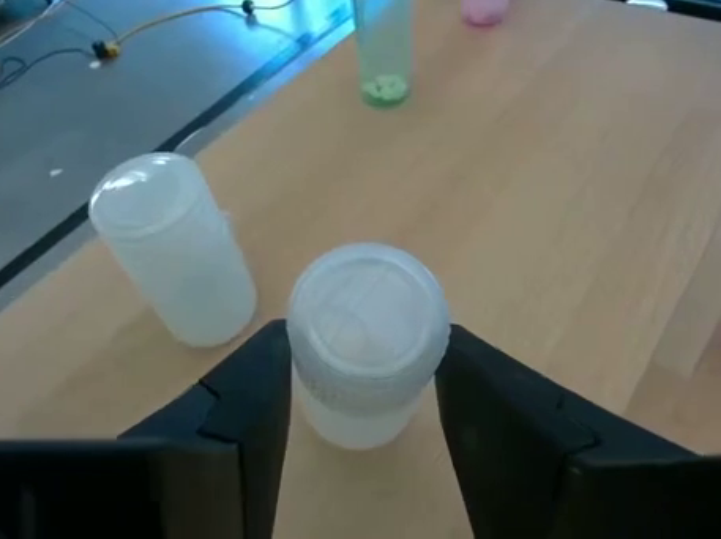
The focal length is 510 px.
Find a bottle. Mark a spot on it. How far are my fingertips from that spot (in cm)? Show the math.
Where the fingertips would meet: pixel (370, 349), depth ≈ 11.0 cm
Bottle: pixel (384, 66), depth ≈ 23.4 cm
Ahead = object depth − fingertip depth = 23.4 − 11.0 = 12.4 cm
Right of the fingertips ≈ 1.8 cm
Down from the fingertips ≈ -10.8 cm
Total distance = √(ahead² + right² + down²) = √(12.4² + 1.8² + (-10.8)²) = 16.5 cm
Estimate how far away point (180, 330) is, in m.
0.170
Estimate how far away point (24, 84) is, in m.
2.222
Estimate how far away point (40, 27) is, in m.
2.523
